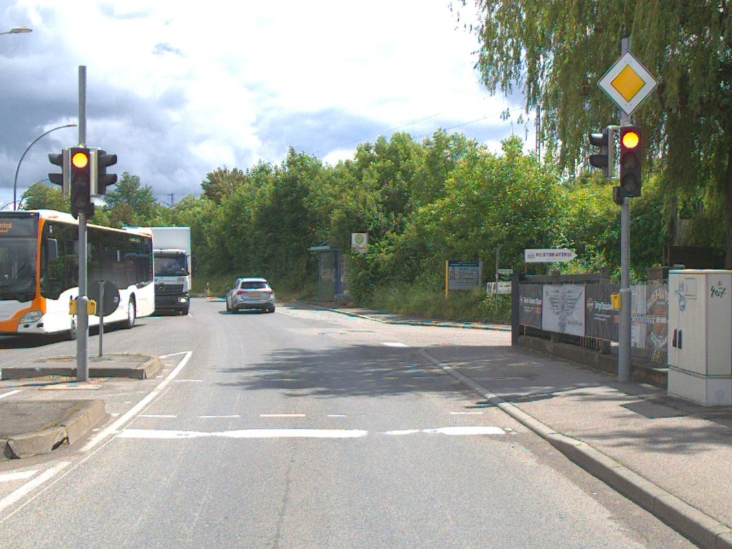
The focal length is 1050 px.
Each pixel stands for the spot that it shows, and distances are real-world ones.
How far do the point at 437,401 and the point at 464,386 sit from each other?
5.42 feet

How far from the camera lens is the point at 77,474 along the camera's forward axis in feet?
26.5

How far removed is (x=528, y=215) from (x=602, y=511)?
3706 centimetres

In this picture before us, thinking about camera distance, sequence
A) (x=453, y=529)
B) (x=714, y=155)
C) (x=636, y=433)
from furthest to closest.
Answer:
(x=714, y=155)
(x=636, y=433)
(x=453, y=529)

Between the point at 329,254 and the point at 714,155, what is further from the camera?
the point at 329,254

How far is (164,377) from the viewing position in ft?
52.1

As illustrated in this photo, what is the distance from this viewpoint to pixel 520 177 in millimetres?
40018

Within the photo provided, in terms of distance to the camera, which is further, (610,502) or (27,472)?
(27,472)

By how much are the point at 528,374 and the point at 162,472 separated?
8278mm

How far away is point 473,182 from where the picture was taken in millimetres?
41794

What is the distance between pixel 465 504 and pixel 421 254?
128 feet

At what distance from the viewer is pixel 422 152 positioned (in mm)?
53360

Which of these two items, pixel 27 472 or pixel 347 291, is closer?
pixel 27 472

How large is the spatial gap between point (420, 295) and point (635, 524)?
37.5 meters

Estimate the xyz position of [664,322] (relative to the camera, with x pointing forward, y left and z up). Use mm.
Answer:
(13219, -3771, -578)

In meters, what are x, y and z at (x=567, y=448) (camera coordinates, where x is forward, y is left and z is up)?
(9.15, -1.77, -1.45)

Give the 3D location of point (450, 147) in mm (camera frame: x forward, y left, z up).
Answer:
(46775, -3789, 5376)

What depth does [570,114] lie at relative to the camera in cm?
2195

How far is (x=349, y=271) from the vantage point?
2001 inches

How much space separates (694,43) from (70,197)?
32.5ft

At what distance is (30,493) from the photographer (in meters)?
7.33

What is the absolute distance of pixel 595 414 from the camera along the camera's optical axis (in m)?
10.9

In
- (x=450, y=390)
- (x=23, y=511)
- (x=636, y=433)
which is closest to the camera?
(x=23, y=511)
